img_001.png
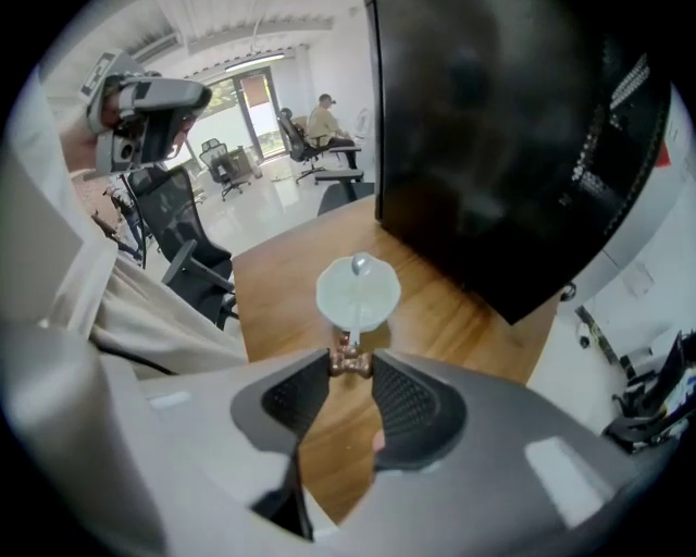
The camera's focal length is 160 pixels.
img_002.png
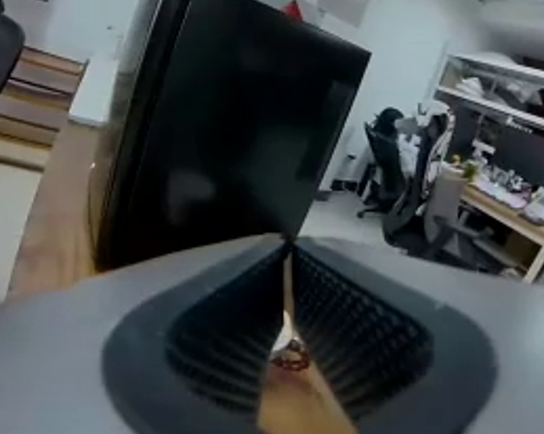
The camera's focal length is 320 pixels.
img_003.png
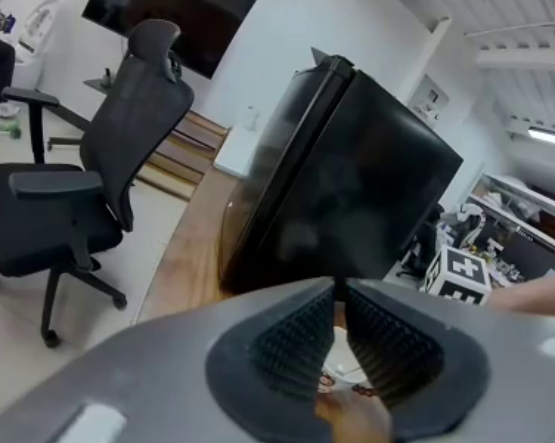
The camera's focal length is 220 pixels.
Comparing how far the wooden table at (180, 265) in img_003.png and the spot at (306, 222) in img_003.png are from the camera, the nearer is the spot at (306, 222) in img_003.png.
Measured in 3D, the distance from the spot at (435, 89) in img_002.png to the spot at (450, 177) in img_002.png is 82.8 inches.
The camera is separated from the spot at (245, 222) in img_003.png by 16.0 inches.
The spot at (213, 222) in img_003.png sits 25.2 inches from the camera.
